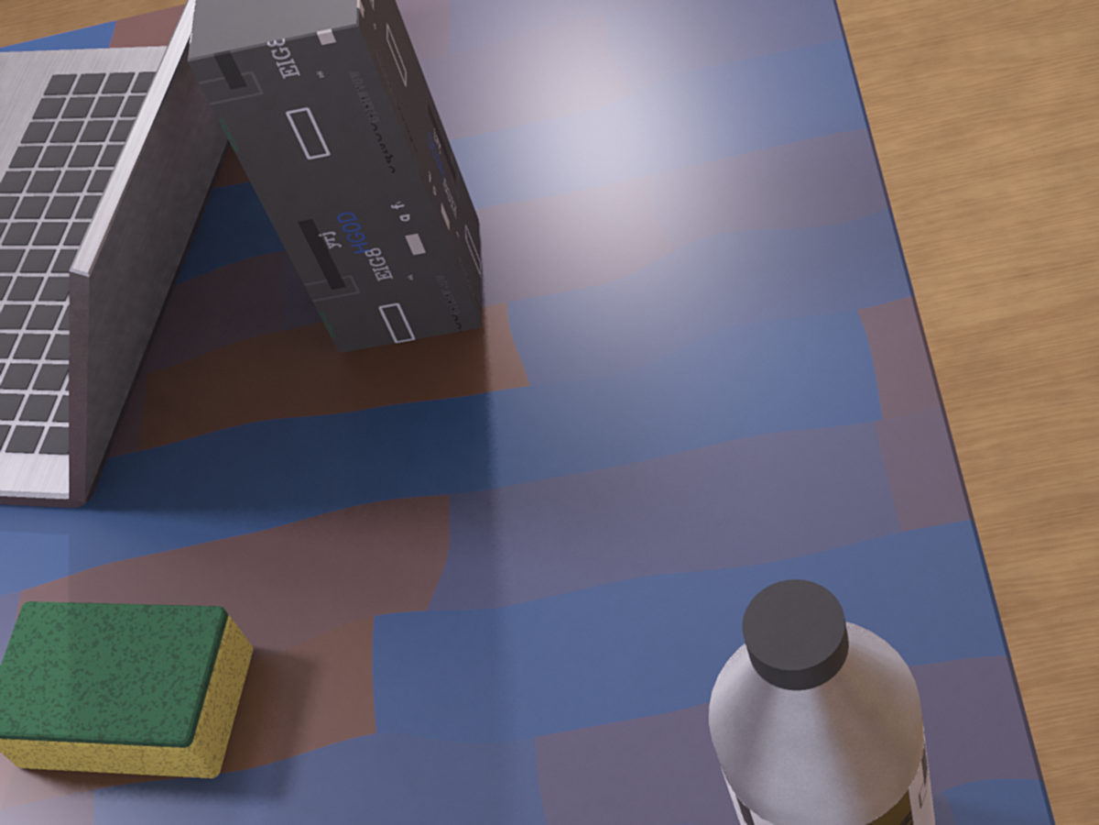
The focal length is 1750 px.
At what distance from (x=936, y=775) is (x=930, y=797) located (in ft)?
0.27

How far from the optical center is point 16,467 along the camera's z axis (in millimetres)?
855

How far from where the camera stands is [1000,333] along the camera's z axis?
1830 mm

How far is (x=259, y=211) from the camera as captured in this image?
0.94 m

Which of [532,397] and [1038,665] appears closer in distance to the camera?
[532,397]

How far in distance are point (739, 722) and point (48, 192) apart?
0.58m

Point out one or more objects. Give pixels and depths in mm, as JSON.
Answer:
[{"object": "sponge", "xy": [121, 687], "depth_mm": 735}, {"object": "bottle", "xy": [818, 719], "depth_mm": 523}]

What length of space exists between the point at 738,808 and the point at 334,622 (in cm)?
25.4

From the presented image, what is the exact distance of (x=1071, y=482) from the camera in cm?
170.9

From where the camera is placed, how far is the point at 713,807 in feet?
2.25

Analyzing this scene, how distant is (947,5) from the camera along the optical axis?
6.980 feet

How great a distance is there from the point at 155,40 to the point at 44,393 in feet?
0.88

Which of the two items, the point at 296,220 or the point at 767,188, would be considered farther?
the point at 767,188

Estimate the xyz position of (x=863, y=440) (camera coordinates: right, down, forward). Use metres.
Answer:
(0.138, 0.012, 0.769)

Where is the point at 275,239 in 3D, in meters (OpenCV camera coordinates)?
(-0.145, -0.091, 0.924)

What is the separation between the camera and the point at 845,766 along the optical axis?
53.1 centimetres

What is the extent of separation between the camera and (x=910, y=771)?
549 mm

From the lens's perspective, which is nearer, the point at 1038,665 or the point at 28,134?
the point at 28,134
